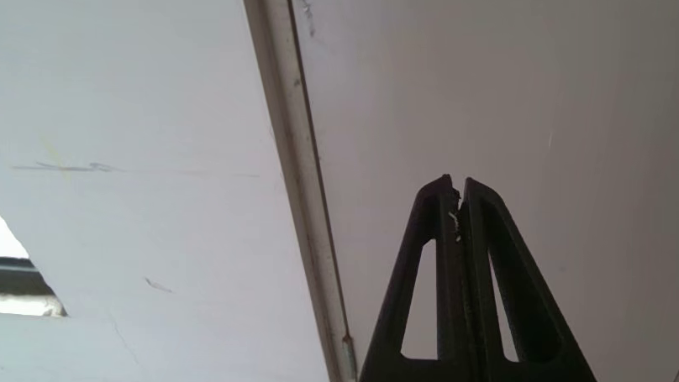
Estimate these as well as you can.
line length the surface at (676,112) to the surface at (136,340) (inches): 32.7
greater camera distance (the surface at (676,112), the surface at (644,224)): surface at (644,224)
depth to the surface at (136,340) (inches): 35.9
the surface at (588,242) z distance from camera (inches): 24.9
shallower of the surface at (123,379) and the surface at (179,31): surface at (179,31)
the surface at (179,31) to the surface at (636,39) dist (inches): 16.7
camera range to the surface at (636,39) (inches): 18.9
